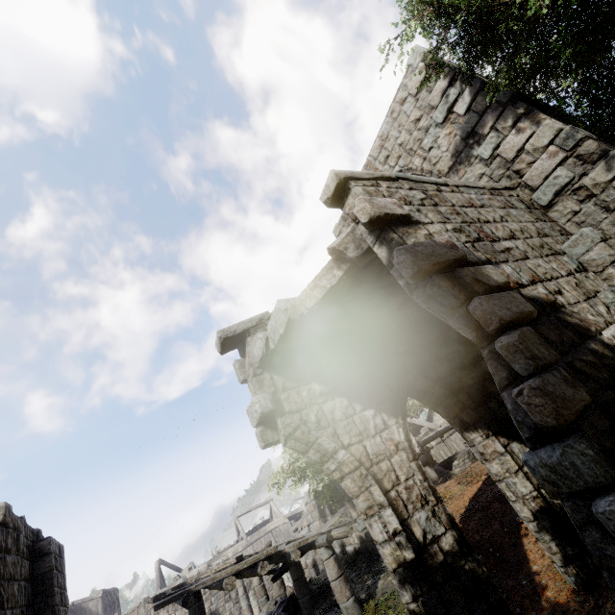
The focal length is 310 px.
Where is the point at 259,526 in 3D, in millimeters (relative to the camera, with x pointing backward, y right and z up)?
(-41469, -6415, -29482)

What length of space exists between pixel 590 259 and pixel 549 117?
325 centimetres

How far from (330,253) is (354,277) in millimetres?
516

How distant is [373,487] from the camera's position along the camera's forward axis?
15.4 feet

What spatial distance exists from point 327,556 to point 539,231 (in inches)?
393

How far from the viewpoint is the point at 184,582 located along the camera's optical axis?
9.52 metres

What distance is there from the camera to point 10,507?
6250 mm

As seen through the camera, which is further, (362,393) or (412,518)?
(362,393)

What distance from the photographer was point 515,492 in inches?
221

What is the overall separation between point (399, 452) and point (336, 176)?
456cm

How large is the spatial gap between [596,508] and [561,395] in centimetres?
75

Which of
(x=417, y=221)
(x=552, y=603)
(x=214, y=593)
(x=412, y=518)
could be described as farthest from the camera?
(x=214, y=593)

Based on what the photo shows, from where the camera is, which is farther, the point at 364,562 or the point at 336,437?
the point at 364,562

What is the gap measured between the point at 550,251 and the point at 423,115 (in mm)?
5485

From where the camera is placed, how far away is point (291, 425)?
493cm

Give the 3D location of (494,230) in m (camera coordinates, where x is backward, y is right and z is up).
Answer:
(-4.65, 2.83, 1.17)

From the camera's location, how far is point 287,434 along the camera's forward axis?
489 centimetres

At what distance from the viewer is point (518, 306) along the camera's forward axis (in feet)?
10.2

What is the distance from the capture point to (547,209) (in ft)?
20.5

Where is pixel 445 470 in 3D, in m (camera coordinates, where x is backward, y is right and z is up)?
(-13.77, 6.18, -7.30)

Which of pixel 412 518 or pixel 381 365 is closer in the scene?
pixel 412 518

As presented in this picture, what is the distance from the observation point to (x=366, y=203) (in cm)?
356

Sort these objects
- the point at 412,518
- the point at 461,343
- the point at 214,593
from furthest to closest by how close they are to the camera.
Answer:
the point at 214,593, the point at 461,343, the point at 412,518
